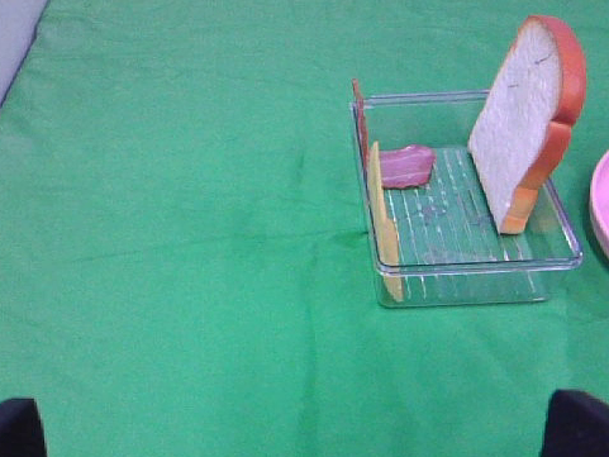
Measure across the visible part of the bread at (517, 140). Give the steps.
Physical size ≈ 13.5 cm
Edge pixels: (489, 206), (568, 27)
Size in the image = √((568 - 489)² + (206 - 27)²) = 196 px
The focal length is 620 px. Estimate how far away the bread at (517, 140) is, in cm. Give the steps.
Distance = focal length × physical size / size in the image = 620 × 13.5 / 196 = 42.7 cm
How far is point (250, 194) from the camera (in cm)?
51.8
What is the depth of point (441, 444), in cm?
37.5
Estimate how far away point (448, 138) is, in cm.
54.7
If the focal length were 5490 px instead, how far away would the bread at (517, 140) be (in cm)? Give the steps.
Distance = focal length × physical size / size in the image = 5490 × 13.5 / 196 = 378.1 cm
